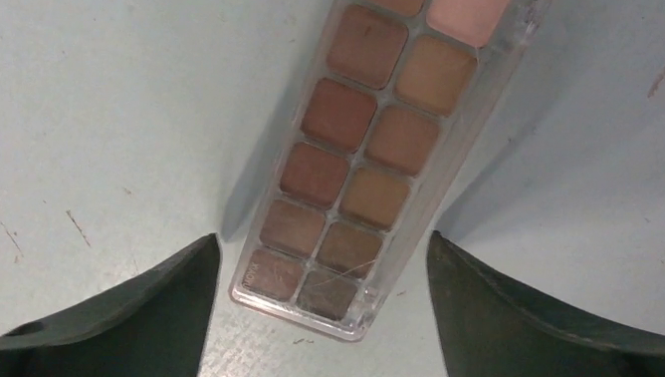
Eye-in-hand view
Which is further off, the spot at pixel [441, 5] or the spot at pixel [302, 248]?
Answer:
spot at pixel [302, 248]
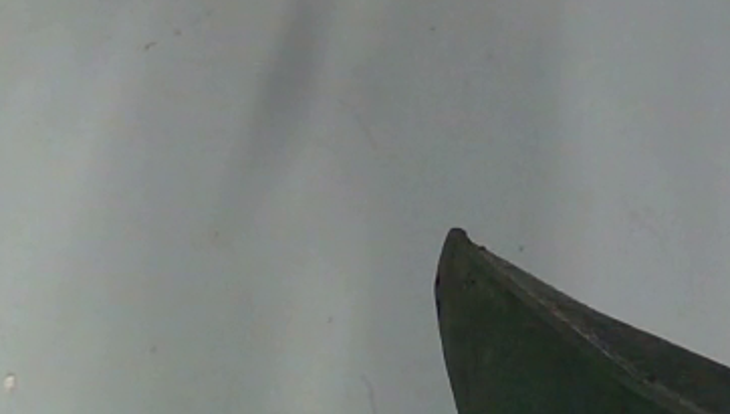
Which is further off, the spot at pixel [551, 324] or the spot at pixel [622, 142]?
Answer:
spot at pixel [622, 142]
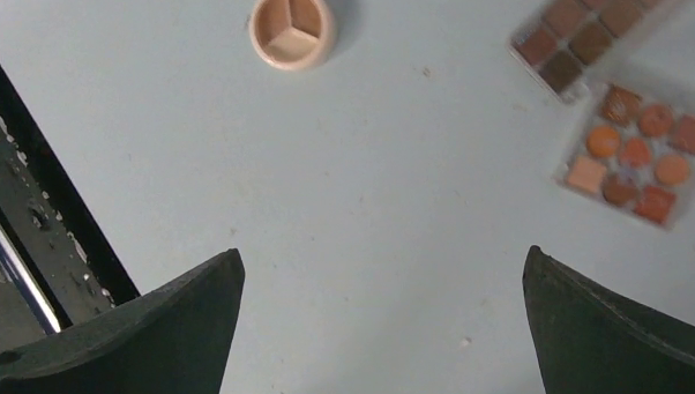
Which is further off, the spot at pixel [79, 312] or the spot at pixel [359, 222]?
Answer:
spot at pixel [79, 312]
